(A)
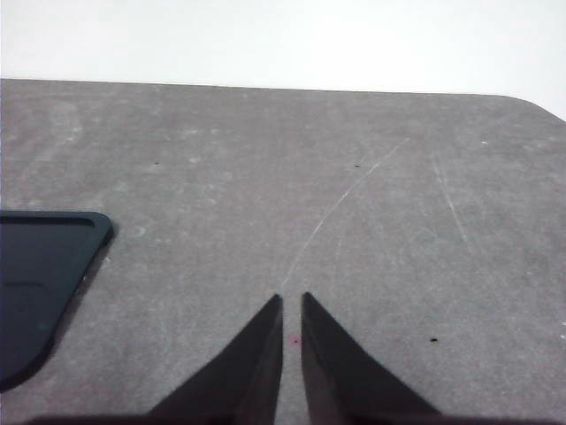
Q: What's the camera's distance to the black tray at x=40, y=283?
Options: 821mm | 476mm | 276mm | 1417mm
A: 276mm
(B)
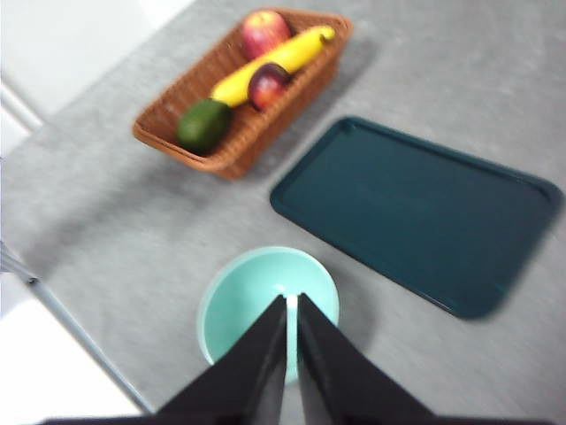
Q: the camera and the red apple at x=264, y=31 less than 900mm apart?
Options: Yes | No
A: Yes
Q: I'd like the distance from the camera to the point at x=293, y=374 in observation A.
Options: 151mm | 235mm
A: 235mm
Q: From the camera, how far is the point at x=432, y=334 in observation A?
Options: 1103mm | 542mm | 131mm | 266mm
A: 266mm
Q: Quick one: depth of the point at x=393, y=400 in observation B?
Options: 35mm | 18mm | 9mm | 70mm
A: 70mm
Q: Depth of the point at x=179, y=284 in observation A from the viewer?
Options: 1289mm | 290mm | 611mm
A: 290mm
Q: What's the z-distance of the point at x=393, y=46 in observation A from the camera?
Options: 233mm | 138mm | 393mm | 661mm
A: 661mm
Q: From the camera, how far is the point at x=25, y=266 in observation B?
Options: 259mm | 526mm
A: 526mm
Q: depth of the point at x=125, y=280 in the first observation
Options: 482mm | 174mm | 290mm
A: 290mm
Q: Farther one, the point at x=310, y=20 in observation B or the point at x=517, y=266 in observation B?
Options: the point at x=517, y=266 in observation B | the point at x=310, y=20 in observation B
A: the point at x=310, y=20 in observation B
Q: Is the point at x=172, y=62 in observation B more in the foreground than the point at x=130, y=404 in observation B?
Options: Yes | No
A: No
